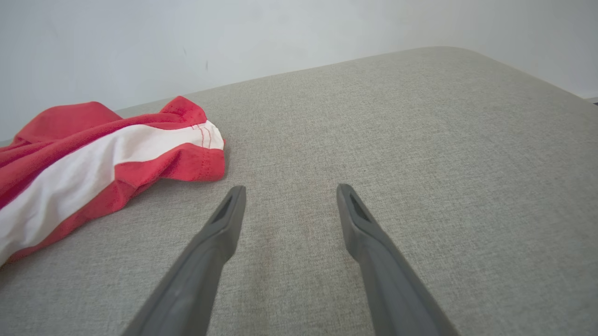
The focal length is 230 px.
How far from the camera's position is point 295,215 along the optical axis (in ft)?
0.51

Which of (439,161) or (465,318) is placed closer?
(465,318)

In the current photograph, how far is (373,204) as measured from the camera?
0.15 m

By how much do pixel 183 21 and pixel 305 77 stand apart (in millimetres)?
330

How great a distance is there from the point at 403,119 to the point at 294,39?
0.40 meters

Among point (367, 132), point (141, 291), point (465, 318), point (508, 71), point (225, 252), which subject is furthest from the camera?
point (508, 71)

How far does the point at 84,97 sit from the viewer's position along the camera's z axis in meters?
0.52

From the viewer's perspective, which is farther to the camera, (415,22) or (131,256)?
(415,22)

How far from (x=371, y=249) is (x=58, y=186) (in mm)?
205

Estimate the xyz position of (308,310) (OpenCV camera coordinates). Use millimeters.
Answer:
(4, 64, 117)

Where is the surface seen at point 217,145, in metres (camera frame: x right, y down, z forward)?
(-0.070, -0.033, 0.190)

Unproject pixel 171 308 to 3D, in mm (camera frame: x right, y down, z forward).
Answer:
(-34, 32, 58)

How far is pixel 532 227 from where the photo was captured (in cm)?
13.0

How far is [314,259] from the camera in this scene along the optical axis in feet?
0.44

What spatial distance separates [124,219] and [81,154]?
5.5cm

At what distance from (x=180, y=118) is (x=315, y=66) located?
1.357 feet

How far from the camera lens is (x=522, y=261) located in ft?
0.39

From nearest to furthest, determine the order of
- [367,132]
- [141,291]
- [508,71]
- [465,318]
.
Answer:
[465,318], [141,291], [367,132], [508,71]

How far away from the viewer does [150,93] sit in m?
0.53

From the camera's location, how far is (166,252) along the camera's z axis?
5.82 inches

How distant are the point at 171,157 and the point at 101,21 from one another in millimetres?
520

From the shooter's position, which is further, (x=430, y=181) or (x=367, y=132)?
(x=367, y=132)

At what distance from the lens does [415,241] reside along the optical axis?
0.13 metres
